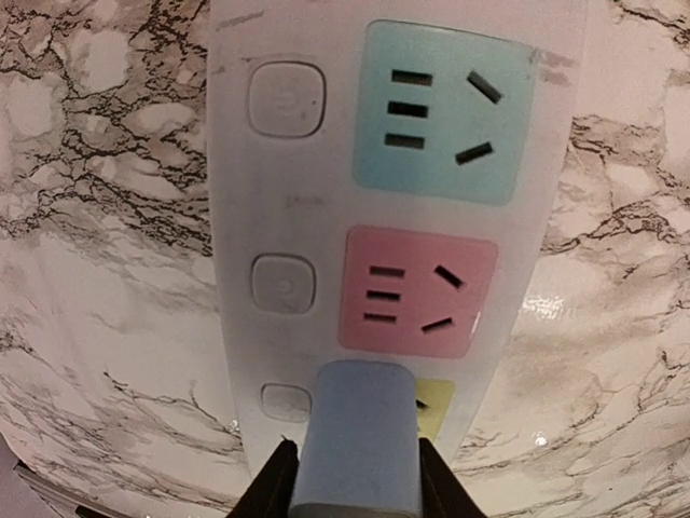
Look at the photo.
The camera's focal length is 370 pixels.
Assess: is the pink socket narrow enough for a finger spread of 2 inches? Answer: yes
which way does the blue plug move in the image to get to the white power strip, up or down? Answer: up
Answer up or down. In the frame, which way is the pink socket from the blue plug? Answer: up
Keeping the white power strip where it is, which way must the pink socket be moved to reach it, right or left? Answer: left
